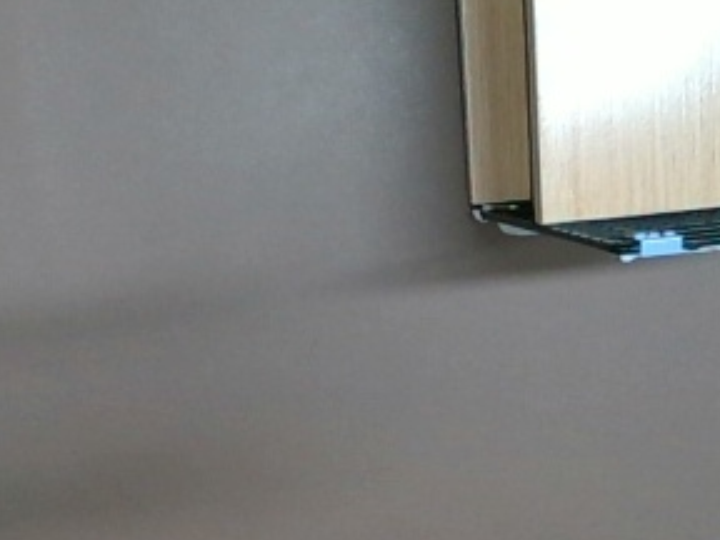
Give me the depth of the surface at (196, 353). Tell me briefly.
Answer:
Maybe 61.0 centimetres.
Hey, which is nearer the camera, the surface at (388, 206) or the surface at (628, 113)? Tell me briefly.
Answer:
The surface at (628, 113) is the nearer one.
The surface at (301, 433) is how far from the camera? Tell me briefly.
Answer:
Around 62.3 centimetres.
Range to the surface at (618, 431)? Tell me briefly.
Answer:
64.6 centimetres.
